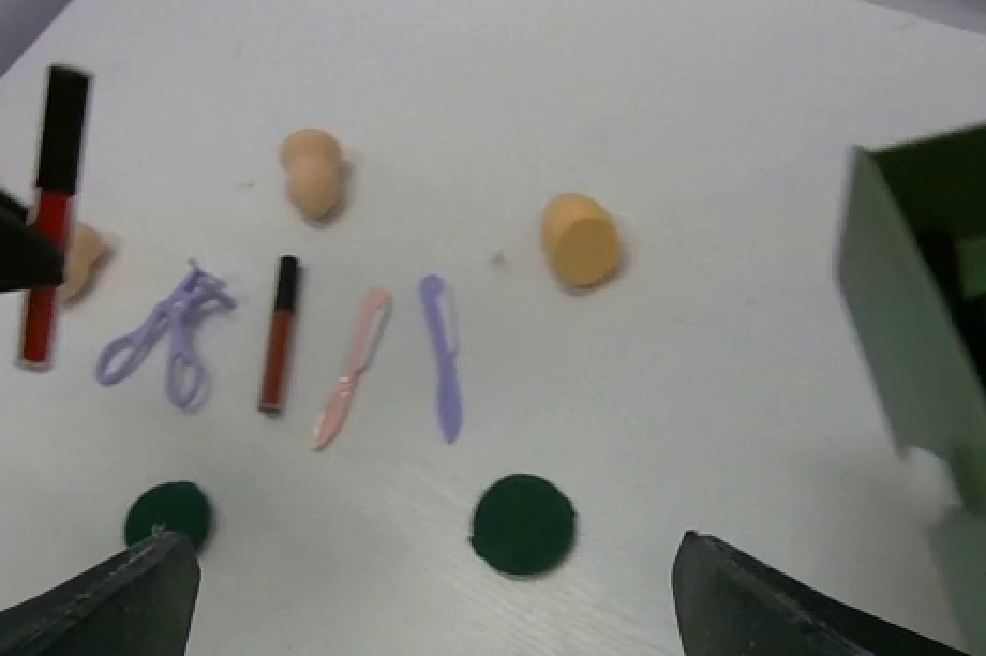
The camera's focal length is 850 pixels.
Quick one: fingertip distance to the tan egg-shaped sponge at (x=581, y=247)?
13.3 inches
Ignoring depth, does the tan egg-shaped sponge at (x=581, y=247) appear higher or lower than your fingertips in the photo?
higher
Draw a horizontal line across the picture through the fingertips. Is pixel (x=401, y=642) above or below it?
below
